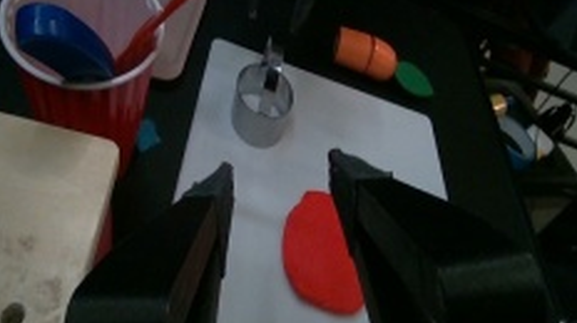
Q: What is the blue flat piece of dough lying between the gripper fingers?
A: The flat piece between the gripper fingers is red, not blue.
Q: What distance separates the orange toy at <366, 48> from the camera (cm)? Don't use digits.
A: forty-four centimetres
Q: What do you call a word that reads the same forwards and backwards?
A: A palindrome
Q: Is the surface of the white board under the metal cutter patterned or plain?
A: Plain
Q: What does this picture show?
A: A black two-fingered gripper is over a white board holding a flat red piece and a round metal cutter, with a red cup of utensils, a pale board and an orange and green object around it.
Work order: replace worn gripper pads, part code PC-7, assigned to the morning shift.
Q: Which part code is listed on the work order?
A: PC-7
